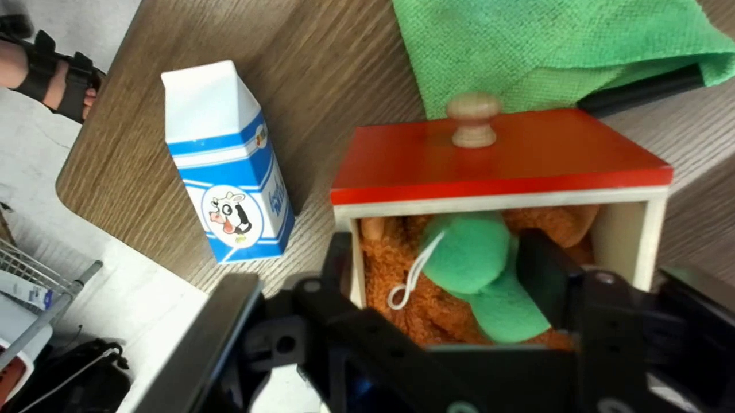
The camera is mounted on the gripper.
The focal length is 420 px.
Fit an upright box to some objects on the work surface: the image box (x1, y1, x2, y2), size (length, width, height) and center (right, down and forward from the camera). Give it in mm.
1. blue white milk carton: [161, 60, 295, 263], [101, 42, 43], [-71, -25, 231] mm

